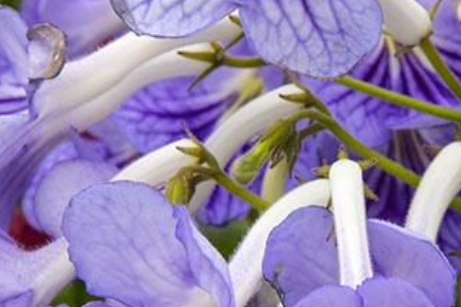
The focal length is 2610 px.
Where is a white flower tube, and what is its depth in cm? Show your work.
Position in the image: (350, 223)
Opposite edges: (344, 159), (356, 286)
Apparent size = sqrt((356 - 344)**2 + (286 - 159)**2) = 128 px
Actual size ~ 1.6 cm
Depth = focal length * actual size / apparent size = 2610 * 1.6 / 128 = 32.6 cm
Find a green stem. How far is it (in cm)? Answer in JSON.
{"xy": [390, 164], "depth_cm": 34.0}
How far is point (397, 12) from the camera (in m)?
0.33
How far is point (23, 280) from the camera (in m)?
0.34
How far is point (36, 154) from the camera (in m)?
0.36
